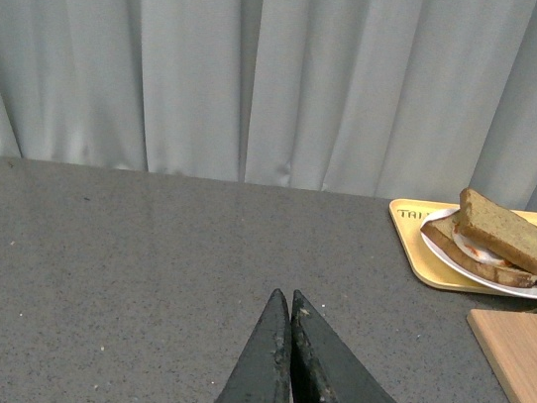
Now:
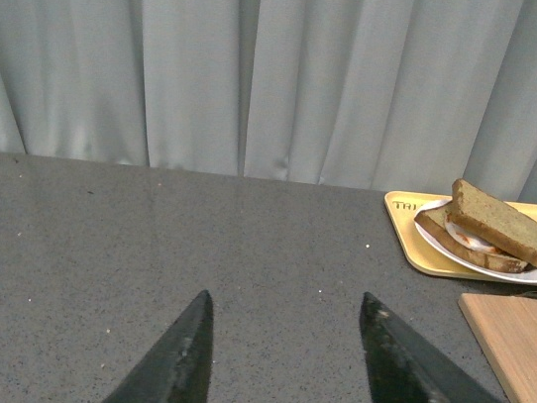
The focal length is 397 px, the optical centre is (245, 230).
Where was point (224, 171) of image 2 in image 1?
[224, 177]
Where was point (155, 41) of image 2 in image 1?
[153, 43]
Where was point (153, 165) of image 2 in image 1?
[151, 171]
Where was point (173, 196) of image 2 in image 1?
[172, 203]
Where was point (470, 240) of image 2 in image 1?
[478, 252]
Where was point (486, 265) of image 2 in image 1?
[496, 279]
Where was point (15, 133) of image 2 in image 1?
[10, 136]
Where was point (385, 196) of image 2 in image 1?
[390, 204]
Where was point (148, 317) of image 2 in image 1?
[144, 333]
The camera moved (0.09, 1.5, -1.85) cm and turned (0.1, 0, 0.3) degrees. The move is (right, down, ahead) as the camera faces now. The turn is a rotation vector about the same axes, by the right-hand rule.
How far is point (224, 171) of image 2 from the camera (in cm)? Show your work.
Match in image 1: (224, 177)
Lens distortion: small
With the camera's turn undone = (224, 177) rotated by (-0.1, 0, -0.3) degrees = (224, 178)
Disparity in y = 178 - 171 = 7 px, too small to triangulate
Depth by eye ≈ 75.4 cm
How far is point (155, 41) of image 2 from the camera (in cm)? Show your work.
Match in image 1: (153, 43)
Lens distortion: small
With the camera's turn undone = (153, 43) rotated by (-0.1, 0, -0.3) degrees = (152, 44)
Disparity in x = 152 - 155 = -3 px, too small to triangulate
Depth by eye ≈ 64.0 cm
